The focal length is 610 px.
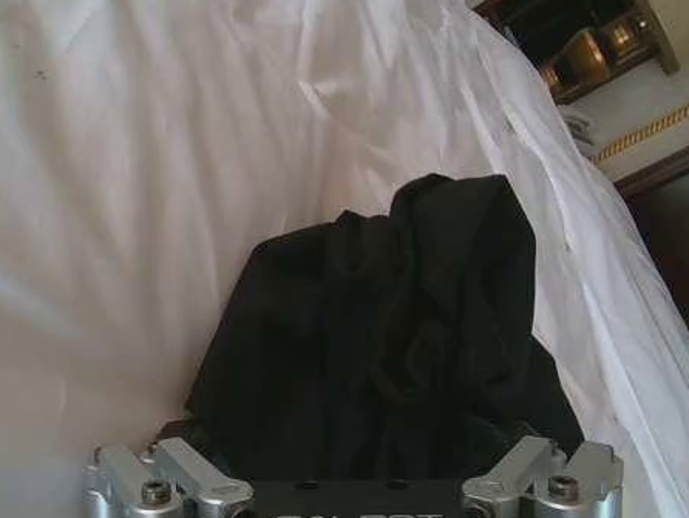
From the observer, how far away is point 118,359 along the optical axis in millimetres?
167

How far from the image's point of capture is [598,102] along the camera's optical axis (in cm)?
257.5

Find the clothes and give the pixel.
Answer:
(380, 327)

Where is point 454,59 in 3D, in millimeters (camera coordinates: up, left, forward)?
(301, -166, 949)

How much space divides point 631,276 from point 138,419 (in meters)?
0.976

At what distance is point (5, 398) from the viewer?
13.6 centimetres

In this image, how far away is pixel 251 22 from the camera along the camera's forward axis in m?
0.356

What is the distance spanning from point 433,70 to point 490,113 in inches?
12.28

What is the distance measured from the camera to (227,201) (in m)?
0.238

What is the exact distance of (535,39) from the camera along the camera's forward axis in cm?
350.5

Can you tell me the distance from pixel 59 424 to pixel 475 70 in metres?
1.083

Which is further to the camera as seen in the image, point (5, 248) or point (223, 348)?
point (223, 348)

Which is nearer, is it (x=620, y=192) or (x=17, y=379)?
(x=17, y=379)

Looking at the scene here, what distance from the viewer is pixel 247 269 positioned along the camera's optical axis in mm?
231

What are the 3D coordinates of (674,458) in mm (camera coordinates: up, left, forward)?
(-230, -379, 712)

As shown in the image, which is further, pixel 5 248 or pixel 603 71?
pixel 603 71

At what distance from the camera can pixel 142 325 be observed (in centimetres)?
17.9

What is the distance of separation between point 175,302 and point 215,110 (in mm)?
98
